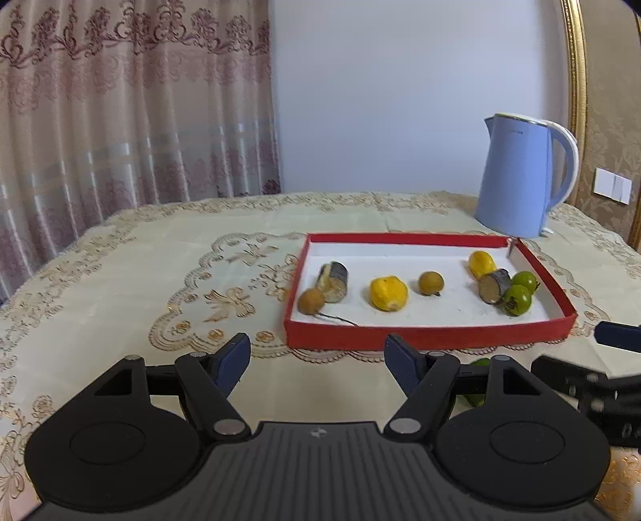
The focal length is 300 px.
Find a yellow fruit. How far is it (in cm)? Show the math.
Pixel: (388, 291)
Edges: (369, 293), (408, 293)
Size in the image = 408 − 369 = 39 px
Physical size ≈ 4.2 cm
Distance = focal length × physical size / size in the image = 300 × 4.2 / 39 = 32.3 cm
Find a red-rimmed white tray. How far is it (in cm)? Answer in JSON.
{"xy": [455, 319], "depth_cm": 29.9}
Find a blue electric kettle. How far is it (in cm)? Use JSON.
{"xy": [517, 198], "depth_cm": 45.9}
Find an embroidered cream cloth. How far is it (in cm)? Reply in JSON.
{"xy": [161, 283], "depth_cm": 37.8}
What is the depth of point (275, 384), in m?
0.237
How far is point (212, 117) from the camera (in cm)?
102.8
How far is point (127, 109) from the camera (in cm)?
69.9
